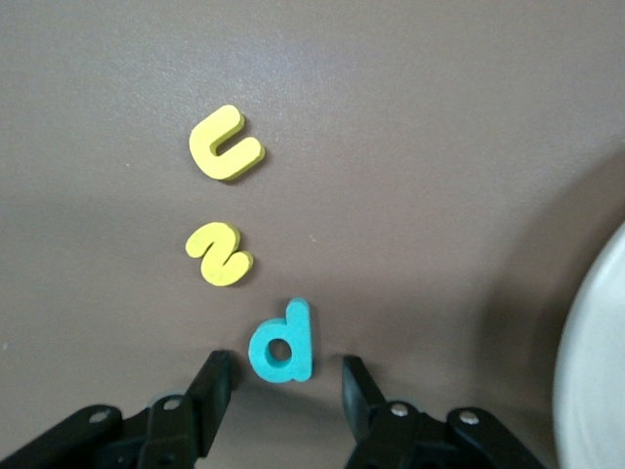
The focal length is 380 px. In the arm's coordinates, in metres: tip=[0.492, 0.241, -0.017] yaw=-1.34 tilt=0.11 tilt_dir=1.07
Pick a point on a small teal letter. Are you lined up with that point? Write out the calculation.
Small teal letter: pixel (291, 329)
Spot straight below the gripper: (290, 373)
Gap right in the picture ≈ 0.004 m
Gap up in the picture ≈ 0.025 m
Picture right, in the arm's axes = (cos(yaw), sin(yaw)) = (cos(-1.34), sin(-1.34)) = (0.229, -0.973)
Picture up, in the arm's axes = (-sin(yaw), cos(yaw)) = (0.973, 0.229)
Move = gap right × picture right + gap up × picture up = 0.004 × (0.229, -0.973) + 0.025 × (0.973, 0.229) = (0.025, 0.002) m
Goal = tip + move = (0.492, 0.241) + (0.025, 0.002) = (0.517, 0.243) m
Distance to move = √(0.025² + 0.002²) = 0.025 m
Lined up (within 0.02 m)? 0.025 ≥ 0.02, so no
